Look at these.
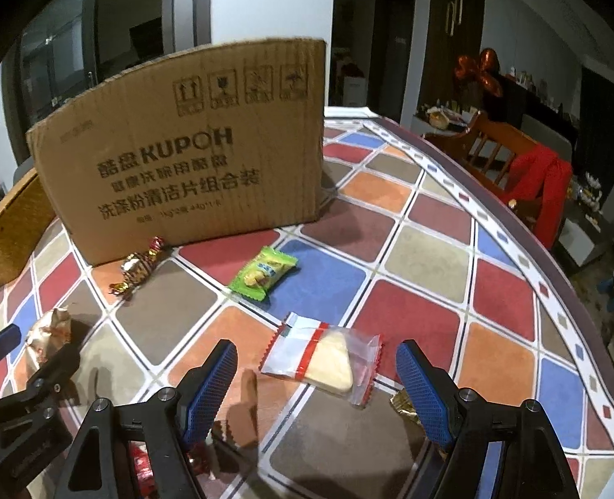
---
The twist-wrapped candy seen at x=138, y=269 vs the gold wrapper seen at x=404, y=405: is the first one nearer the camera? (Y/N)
N.

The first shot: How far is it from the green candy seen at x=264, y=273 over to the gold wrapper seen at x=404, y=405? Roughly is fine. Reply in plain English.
The distance from the green candy seen at x=264, y=273 to the gold wrapper seen at x=404, y=405 is 5in.

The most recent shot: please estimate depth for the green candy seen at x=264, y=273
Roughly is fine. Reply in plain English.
The depth of the green candy seen at x=264, y=273 is 6in.

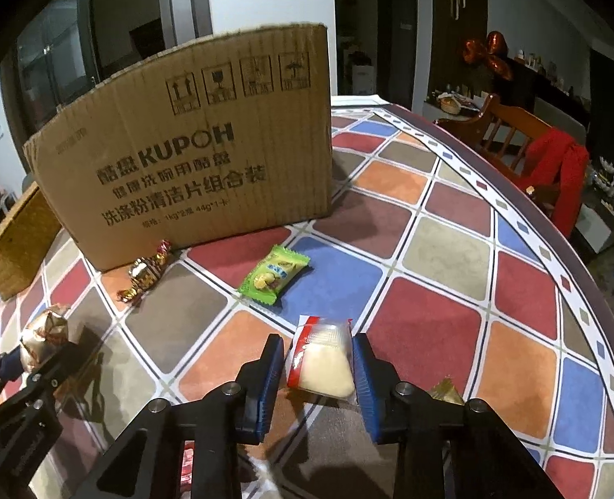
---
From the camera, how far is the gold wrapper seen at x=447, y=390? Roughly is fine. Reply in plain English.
As far as I can tell, the gold wrapper seen at x=447, y=390 is 4in from the camera.

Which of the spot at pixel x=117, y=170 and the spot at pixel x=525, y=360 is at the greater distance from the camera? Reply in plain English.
Of the two, the spot at pixel x=117, y=170 and the spot at pixel x=525, y=360, the farther is the spot at pixel x=117, y=170.

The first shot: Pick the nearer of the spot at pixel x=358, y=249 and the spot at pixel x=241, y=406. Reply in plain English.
Between the spot at pixel x=358, y=249 and the spot at pixel x=241, y=406, the one closer to the camera is the spot at pixel x=241, y=406.

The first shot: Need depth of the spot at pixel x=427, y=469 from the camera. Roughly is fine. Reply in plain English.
Looking through the camera, the spot at pixel x=427, y=469 is about 3in away.

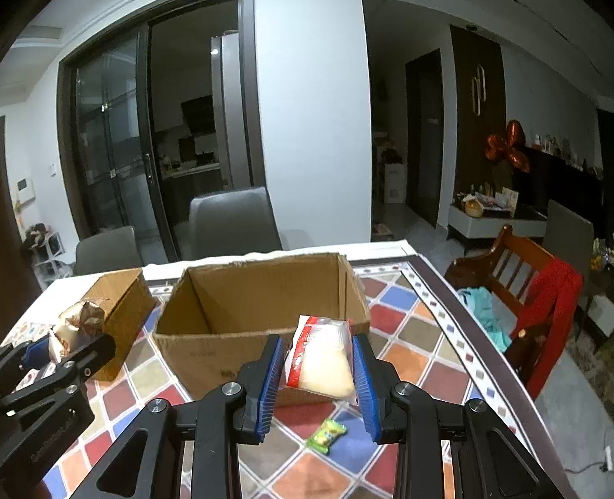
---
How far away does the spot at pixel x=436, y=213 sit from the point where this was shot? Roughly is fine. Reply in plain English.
In camera coordinates, the spot at pixel x=436, y=213 has a depth of 104in.

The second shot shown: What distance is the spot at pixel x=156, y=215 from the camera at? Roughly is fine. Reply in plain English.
The depth of the spot at pixel x=156, y=215 is 7in.

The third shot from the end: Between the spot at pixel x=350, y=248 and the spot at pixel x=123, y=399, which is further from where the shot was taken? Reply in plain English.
Between the spot at pixel x=123, y=399 and the spot at pixel x=350, y=248, the object deeper in the scene is the spot at pixel x=350, y=248.

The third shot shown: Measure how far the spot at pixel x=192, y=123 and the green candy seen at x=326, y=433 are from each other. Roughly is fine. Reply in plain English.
A string stretched from the spot at pixel x=192, y=123 to the green candy seen at x=326, y=433 would measure 153in.

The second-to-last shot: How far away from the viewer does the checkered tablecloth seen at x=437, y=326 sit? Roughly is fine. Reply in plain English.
The checkered tablecloth seen at x=437, y=326 lies at roughly 5in from the camera.

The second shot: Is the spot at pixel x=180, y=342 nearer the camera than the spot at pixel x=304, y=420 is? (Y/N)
N.

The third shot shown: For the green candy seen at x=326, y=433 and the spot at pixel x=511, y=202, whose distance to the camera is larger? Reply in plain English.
Between the green candy seen at x=326, y=433 and the spot at pixel x=511, y=202, the greater distance from the camera belongs to the spot at pixel x=511, y=202.

